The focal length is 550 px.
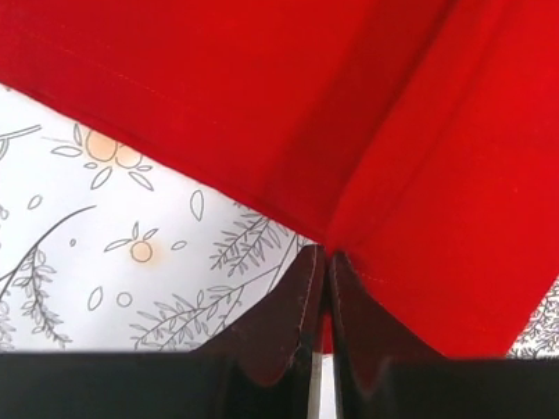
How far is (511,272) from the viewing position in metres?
0.194

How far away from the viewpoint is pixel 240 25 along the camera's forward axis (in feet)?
0.568

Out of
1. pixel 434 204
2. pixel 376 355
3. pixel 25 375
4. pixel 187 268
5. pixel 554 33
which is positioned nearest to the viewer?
pixel 25 375

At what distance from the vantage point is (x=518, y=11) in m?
0.162

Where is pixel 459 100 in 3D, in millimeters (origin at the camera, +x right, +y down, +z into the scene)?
(59, -36, 173)

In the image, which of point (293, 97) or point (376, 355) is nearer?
point (376, 355)

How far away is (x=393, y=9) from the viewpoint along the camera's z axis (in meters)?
0.167

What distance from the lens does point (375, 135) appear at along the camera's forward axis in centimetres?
18.0

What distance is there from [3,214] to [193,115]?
0.083 meters

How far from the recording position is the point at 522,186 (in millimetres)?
181

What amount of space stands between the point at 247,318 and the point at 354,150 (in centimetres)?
10.1

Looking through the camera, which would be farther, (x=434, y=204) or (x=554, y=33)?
(x=434, y=204)

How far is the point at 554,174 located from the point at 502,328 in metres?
0.063

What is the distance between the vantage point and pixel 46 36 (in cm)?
18.1

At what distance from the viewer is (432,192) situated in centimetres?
18.6

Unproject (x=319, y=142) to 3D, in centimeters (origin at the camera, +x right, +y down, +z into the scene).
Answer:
(1.4, -2.3, 18.4)

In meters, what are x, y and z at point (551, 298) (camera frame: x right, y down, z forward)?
(0.104, 0.034, 0.199)

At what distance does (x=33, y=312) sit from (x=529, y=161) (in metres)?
0.195

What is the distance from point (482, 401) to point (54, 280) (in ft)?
0.689

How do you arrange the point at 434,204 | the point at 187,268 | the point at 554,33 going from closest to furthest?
1. the point at 554,33
2. the point at 434,204
3. the point at 187,268

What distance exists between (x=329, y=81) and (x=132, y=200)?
83 millimetres

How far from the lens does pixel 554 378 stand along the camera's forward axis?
0.031 meters

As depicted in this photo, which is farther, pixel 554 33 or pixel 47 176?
pixel 47 176
